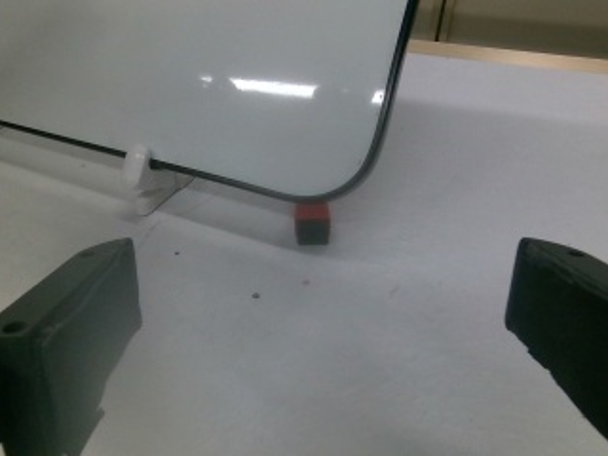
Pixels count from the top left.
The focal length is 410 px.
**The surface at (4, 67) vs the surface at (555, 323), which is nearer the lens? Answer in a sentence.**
Comparing how far the surface at (4, 67) and the surface at (555, 323) are from the camera, the nearer is the surface at (555, 323).

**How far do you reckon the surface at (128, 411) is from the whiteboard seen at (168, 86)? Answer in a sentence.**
The distance separating the surface at (128, 411) and the whiteboard seen at (168, 86) is roughly 142 mm.

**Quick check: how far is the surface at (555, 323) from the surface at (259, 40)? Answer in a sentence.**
The distance of the surface at (555, 323) from the surface at (259, 40) is about 156 mm.

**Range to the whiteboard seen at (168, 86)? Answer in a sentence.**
Seen from the camera, the whiteboard seen at (168, 86) lies at a depth of 194 mm.

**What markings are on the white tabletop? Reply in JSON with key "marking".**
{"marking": "small dark spots"}

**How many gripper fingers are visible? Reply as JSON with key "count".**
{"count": 2}

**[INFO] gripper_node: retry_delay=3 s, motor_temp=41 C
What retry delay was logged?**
The logged retry delay was 3 s.

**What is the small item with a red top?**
A small block

